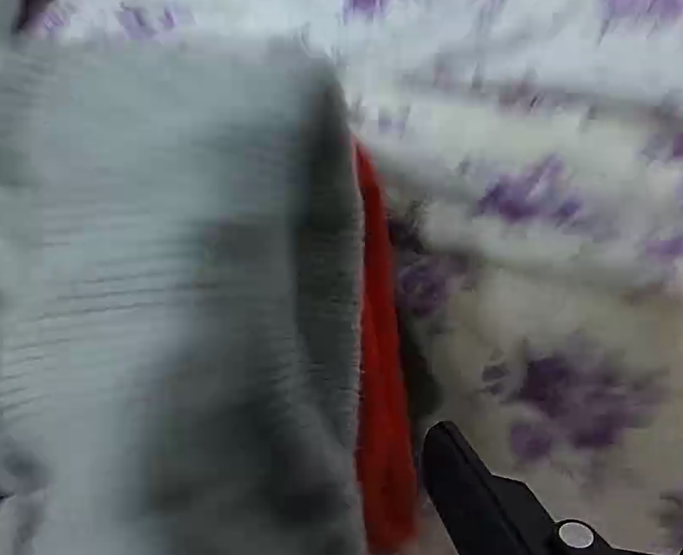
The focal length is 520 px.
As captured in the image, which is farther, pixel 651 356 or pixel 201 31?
pixel 201 31

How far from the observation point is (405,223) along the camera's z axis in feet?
0.601

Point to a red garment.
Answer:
(387, 372)

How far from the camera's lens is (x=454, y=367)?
0.551ft

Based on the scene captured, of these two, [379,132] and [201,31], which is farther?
[201,31]

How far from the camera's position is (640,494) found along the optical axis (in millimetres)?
137

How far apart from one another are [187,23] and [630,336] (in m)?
0.240

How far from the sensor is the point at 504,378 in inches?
6.41

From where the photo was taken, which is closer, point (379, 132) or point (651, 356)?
point (651, 356)

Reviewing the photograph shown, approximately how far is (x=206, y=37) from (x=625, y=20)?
7.38 inches

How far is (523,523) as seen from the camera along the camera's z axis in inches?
3.09

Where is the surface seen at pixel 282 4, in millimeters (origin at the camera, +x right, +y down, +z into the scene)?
(-22, -123, 209)

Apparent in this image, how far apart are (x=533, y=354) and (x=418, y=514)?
6.3 centimetres

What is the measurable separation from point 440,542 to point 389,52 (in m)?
0.174

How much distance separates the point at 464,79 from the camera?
17.8 cm

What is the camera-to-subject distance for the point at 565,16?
15.8cm

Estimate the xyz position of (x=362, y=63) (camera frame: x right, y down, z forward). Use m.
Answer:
(0.011, -0.084, 0.192)

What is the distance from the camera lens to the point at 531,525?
7.8cm
